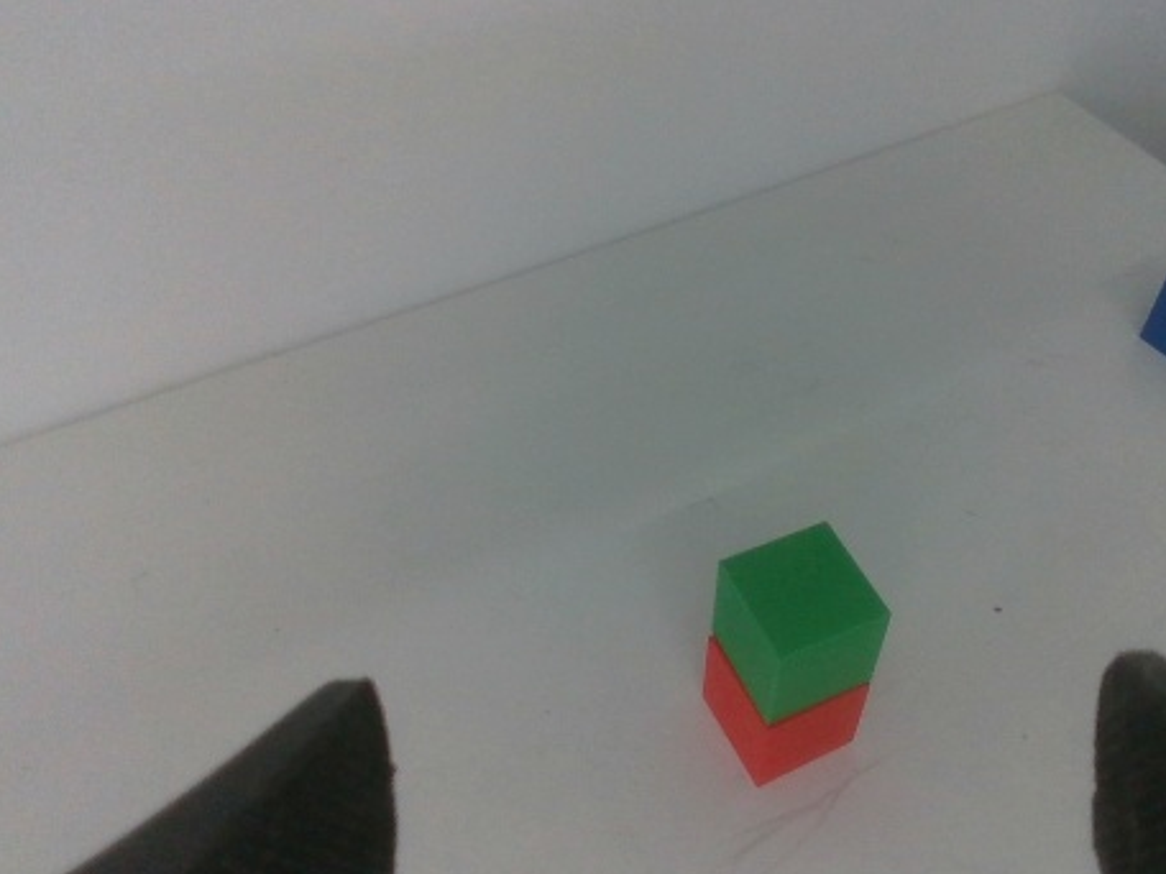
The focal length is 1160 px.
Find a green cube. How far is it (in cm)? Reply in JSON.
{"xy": [804, 612], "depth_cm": 44.3}
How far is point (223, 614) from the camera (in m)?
0.565
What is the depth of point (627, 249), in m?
0.774
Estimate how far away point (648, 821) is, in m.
0.501
